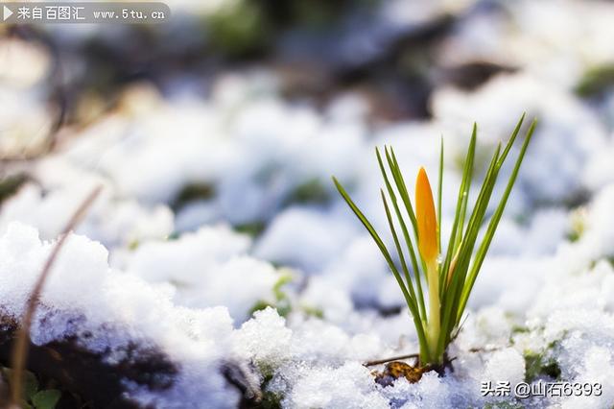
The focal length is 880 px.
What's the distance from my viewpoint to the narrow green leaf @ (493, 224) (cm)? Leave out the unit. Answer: 32.1
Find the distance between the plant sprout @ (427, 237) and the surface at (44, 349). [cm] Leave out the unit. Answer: 14.2
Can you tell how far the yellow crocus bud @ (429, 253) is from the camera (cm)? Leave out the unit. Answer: 31.9
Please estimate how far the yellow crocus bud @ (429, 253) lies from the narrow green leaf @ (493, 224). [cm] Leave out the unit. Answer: 2.6
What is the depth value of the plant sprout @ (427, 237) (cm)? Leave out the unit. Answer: 31.6
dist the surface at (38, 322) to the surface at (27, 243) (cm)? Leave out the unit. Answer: 3.7
